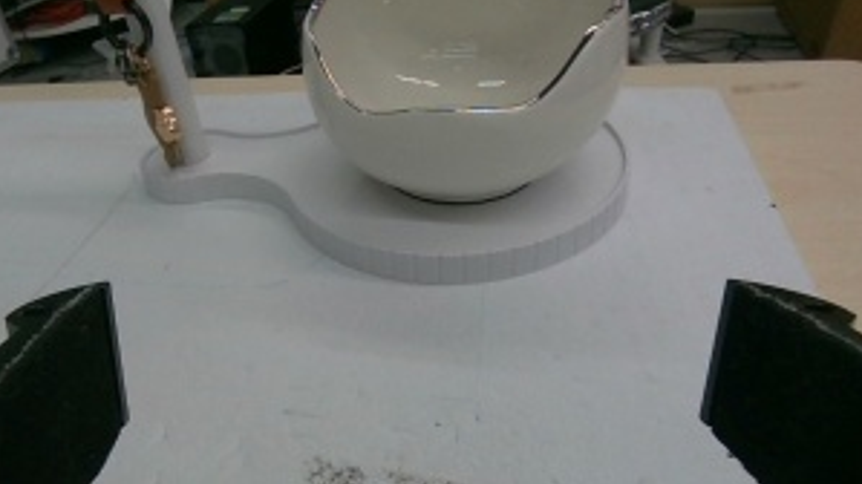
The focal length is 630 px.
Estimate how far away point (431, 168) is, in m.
0.25
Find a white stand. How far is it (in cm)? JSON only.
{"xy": [485, 220], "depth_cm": 27.0}
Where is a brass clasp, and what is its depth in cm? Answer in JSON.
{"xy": [160, 110], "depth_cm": 31.5}
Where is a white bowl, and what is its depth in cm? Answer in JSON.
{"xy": [465, 59], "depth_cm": 31.5}
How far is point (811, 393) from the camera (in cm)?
7.3
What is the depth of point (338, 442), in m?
0.21
